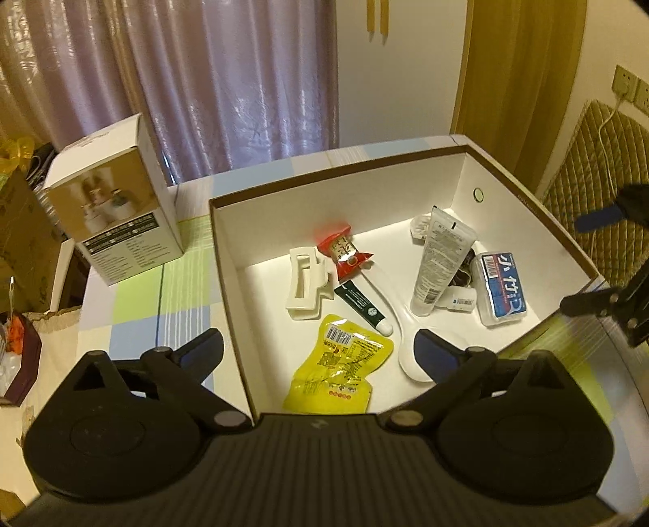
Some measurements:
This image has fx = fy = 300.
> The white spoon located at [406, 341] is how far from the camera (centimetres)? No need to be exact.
30 centimetres from the camera.
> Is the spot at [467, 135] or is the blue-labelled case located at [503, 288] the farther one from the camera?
The spot at [467, 135] lies farther out.
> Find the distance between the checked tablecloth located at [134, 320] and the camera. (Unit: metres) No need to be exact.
I'd say 0.33 metres.
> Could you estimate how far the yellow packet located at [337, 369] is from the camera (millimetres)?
Estimated at 278 millimetres.
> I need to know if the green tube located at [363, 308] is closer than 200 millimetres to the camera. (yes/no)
no
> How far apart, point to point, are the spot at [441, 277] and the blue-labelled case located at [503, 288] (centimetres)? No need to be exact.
approx 10 centimetres
